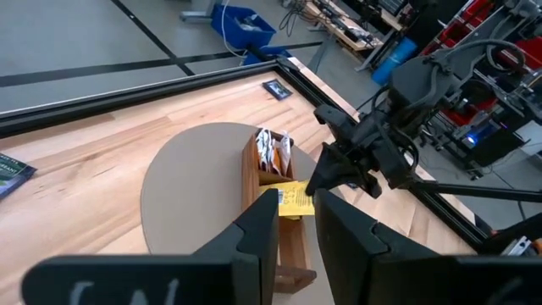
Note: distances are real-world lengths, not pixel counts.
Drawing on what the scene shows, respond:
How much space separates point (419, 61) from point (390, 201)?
39.6cm

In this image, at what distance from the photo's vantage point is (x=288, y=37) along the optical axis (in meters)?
3.428

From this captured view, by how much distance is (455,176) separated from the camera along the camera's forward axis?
3.193m

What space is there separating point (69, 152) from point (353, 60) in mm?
4450

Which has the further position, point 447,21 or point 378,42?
point 447,21

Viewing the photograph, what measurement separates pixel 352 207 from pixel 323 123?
11.53 inches

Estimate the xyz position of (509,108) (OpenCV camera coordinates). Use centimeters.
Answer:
(266.8, -52.9, 306.3)

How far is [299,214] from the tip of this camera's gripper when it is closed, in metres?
0.282

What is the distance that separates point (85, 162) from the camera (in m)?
0.350

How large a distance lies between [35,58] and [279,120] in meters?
1.615

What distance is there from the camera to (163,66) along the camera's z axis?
6.435 ft

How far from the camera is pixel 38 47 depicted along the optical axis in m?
1.528

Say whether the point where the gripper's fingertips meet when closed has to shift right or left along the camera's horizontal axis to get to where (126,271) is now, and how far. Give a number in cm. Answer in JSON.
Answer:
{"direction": "left", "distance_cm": 2.9}

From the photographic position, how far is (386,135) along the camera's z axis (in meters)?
0.370

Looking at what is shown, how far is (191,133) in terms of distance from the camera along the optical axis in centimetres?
47.2

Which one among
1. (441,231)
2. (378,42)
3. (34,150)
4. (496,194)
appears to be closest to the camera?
(34,150)

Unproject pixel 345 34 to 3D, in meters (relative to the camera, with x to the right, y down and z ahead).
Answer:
(0.491, -0.814, 1.841)

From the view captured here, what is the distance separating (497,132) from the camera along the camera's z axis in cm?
318.5

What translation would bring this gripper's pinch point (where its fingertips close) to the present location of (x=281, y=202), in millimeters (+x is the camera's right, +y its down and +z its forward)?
(2, 51, 289)

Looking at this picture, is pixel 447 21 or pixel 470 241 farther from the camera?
pixel 447 21

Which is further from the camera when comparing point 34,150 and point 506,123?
point 506,123

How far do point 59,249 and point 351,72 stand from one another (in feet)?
13.313

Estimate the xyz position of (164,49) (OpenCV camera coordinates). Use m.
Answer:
(-0.838, -0.813, 2.104)

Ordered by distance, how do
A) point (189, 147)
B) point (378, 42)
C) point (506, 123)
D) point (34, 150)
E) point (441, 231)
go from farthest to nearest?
point (506, 123) > point (378, 42) > point (441, 231) > point (189, 147) > point (34, 150)

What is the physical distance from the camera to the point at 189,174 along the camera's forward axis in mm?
413

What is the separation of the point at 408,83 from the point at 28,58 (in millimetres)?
1901

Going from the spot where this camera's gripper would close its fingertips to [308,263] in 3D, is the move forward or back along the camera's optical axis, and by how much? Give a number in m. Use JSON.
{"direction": "forward", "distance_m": 0.244}
